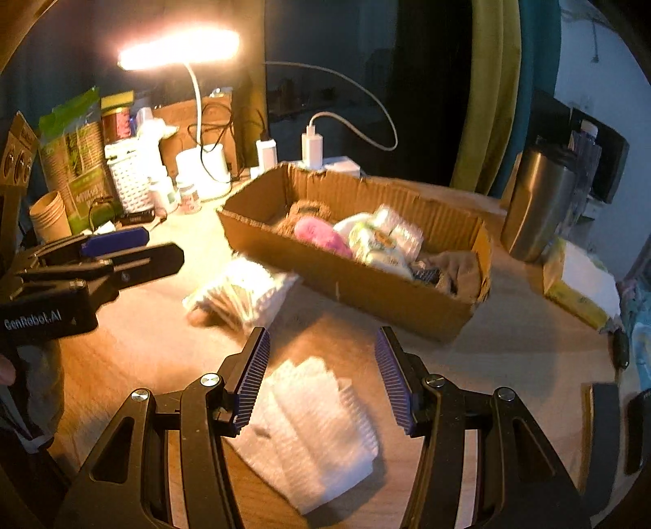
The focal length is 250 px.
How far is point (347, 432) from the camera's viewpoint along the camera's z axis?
133mm

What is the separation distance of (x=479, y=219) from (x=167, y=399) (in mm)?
284

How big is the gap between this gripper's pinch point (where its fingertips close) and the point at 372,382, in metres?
0.080

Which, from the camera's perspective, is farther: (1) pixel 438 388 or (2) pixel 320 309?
(2) pixel 320 309

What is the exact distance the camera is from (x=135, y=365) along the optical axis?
0.172 metres

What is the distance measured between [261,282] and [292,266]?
34mm

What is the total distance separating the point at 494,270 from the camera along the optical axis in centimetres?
26.1

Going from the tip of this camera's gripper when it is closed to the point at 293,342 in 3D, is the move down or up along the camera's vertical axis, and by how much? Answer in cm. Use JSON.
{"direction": "down", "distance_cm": 2.7}

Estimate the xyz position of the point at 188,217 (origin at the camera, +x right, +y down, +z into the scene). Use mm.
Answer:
(-211, -78, 350)

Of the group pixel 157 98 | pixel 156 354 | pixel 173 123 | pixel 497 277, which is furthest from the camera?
pixel 157 98

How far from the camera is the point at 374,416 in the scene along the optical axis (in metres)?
0.155

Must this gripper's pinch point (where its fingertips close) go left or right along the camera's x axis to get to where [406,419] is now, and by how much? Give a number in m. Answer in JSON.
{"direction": "right", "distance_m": 0.026}

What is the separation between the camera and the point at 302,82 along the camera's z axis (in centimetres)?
54.2

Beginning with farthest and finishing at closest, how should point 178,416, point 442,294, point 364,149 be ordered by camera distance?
point 364,149
point 442,294
point 178,416

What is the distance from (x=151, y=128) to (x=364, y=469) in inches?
20.15

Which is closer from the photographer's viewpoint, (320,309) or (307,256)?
(307,256)

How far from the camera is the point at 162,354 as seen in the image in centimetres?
18.4

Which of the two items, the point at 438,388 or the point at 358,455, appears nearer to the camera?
the point at 438,388

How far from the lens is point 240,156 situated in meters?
0.477

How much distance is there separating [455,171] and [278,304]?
2.760ft

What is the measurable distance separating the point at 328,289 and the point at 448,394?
0.543ft

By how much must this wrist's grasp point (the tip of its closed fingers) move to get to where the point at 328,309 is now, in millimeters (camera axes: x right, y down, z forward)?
(5, 3, 99)

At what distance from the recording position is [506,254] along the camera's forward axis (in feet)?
0.933

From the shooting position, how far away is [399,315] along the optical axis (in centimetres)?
19.7

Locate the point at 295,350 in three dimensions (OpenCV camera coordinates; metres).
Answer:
(-0.022, 0.069, 0.198)

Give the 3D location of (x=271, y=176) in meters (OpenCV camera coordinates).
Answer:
(-0.065, -0.114, 0.302)

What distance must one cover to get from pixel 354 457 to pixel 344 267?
0.136m
